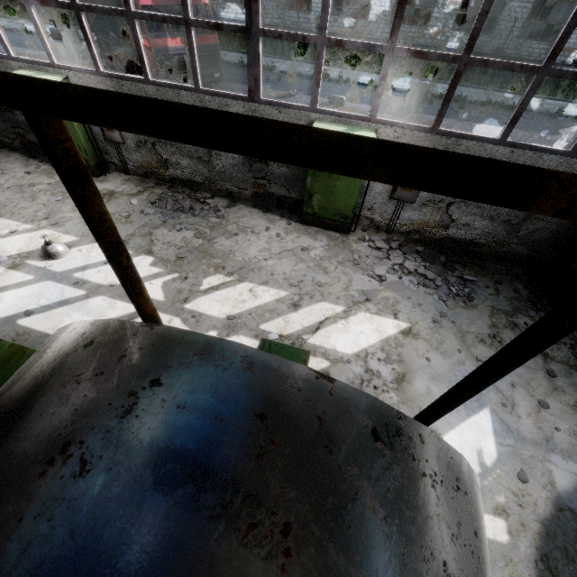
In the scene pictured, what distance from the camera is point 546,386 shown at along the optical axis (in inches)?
210

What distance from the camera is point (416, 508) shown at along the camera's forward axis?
1189 millimetres

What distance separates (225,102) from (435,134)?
15.5ft

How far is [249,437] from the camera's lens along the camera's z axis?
3.61ft

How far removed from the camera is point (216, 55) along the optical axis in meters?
12.3

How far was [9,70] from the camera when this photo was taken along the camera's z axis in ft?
25.1

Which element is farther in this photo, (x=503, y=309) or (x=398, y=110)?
(x=398, y=110)

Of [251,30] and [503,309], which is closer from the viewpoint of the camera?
[251,30]

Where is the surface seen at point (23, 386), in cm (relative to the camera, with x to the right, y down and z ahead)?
(-129, 48, 141)

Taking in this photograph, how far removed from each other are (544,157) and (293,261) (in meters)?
5.53

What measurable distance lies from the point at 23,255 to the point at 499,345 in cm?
1055

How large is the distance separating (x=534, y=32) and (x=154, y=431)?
41322 mm

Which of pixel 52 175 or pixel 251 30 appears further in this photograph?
pixel 52 175

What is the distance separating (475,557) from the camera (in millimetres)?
1321

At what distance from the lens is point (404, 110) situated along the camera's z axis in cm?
1484

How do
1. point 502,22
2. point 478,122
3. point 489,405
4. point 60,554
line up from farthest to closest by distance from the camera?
point 502,22, point 478,122, point 489,405, point 60,554

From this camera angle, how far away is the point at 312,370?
1.32 m

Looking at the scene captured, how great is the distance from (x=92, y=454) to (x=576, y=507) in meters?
6.30

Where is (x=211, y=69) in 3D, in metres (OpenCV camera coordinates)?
(-3.37, -9.57, 12.62)

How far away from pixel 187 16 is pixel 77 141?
4.75m

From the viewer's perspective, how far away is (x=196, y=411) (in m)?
1.13

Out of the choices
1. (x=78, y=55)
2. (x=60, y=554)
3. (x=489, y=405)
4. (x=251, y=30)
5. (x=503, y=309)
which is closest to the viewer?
(x=60, y=554)

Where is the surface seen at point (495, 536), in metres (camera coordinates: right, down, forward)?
(2.78, 3.34, 3.88)
